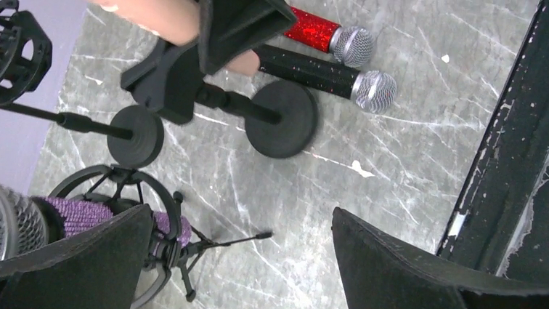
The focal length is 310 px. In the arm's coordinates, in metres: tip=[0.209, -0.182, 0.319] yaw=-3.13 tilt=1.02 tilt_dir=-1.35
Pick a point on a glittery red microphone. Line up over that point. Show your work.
Glittery red microphone: pixel (346, 41)
Going straight down, the gripper lands at: (320, 209)
Offset right in the picture ≈ 0.041 m
Offset up in the picture ≈ 0.216 m
Picture right, in the arm's axes = (cos(yaw), sin(yaw)) = (cos(-3.13), sin(-3.13)) = (-1.000, -0.012)
Picture up, in the arm's axes = (-sin(yaw), cos(yaw)) = (0.012, -1.000)
Move = offset right × picture right + offset up × picture up = 0.041 × (-1.000, -0.012) + 0.216 × (0.012, -1.000) = (-0.038, -0.216) m
Goal = tip + move = (0.209, -0.182) + (-0.038, -0.216) = (0.171, -0.398) m
Distance to move = √((-0.038)² + (-0.216)²) = 0.219 m
Lined up before the move (within 0.02 m)? 0.219 ≥ 0.02, so no
